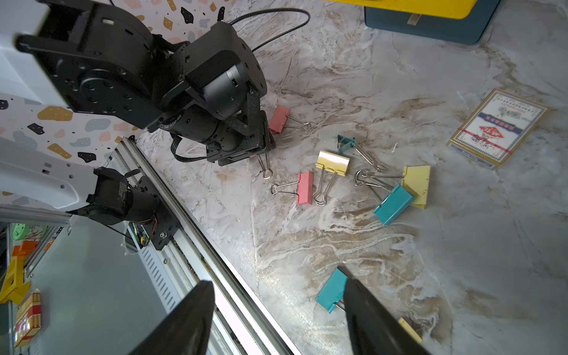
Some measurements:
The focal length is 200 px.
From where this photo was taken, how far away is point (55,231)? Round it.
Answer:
62cm
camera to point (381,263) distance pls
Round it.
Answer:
27cm
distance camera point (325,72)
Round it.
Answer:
40cm
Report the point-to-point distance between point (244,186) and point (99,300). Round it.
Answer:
43cm
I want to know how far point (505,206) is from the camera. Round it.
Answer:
24cm
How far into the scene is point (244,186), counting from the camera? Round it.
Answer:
40cm
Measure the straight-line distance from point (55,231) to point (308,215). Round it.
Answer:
81cm
